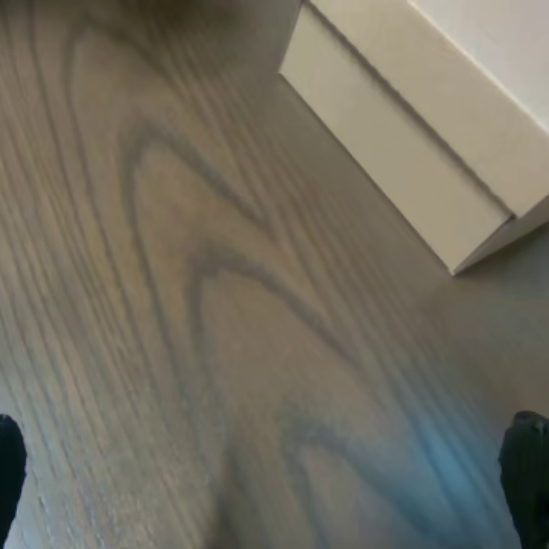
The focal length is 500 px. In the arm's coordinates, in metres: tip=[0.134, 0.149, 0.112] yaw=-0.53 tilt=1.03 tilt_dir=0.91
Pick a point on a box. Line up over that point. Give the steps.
Box: pixel (490, 99)
Where the gripper would land: (190, 529)
Error right in the image ≈ 0.116 m
Error up in the image ≈ 0.172 m
Image right, in the arm's axes = (cos(yaw), sin(yaw)) = (cos(-0.53), sin(-0.53)) = (0.863, -0.506)
Image up, in the arm's axes = (-sin(yaw), cos(yaw)) = (0.506, 0.863)
Move = error right × image right + error up × image up = 0.116 × (0.863, -0.506) + 0.172 × (0.506, 0.863) = (0.187, 0.090) m
Target = tip + move = (0.134, 0.149) + (0.187, 0.090) = (0.321, 0.239) m
Length of the move = √(0.187² + 0.090²) = 0.208 m
Lined up before the move (within 0.02 m)? 0.208 ≥ 0.02, so no
